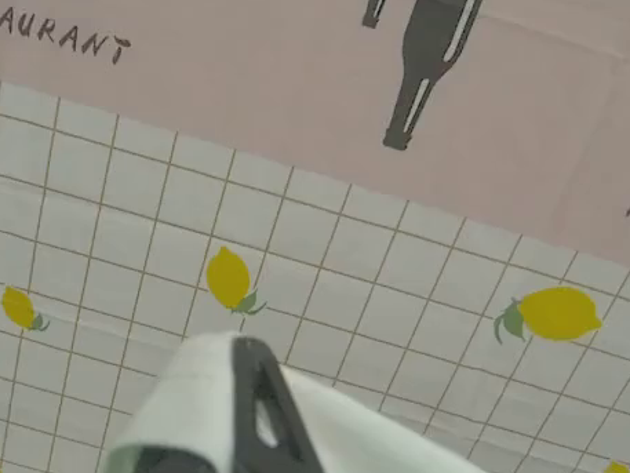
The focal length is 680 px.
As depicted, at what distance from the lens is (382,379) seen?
62.4 centimetres

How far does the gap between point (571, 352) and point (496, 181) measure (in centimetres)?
17.6

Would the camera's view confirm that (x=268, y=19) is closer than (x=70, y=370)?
Yes

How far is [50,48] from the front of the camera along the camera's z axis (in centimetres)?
51.2

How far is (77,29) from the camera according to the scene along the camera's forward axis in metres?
0.509

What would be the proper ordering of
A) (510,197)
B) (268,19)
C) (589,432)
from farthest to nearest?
(589,432) → (510,197) → (268,19)

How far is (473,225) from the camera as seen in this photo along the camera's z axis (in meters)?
0.585

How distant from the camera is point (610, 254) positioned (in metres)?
0.601

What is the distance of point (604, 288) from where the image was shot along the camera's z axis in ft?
2.002

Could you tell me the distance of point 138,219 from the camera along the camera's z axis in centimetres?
56.1

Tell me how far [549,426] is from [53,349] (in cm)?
47.0

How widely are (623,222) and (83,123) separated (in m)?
0.446

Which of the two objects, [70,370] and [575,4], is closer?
[575,4]

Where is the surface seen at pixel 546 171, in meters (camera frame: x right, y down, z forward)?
(0.181, -0.050, 0.576)

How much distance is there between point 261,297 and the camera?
1.940 ft

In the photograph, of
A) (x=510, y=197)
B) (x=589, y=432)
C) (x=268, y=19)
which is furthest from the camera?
(x=589, y=432)

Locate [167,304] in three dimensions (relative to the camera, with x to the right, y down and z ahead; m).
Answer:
(-0.131, 0.059, 0.587)

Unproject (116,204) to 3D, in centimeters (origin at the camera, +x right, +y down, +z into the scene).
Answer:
(-16.7, -2.8, 55.5)

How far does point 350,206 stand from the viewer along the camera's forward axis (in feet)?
1.874

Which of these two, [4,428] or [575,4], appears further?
[4,428]

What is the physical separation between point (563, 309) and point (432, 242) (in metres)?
0.132

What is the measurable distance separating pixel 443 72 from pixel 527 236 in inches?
6.07

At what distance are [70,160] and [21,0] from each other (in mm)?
124
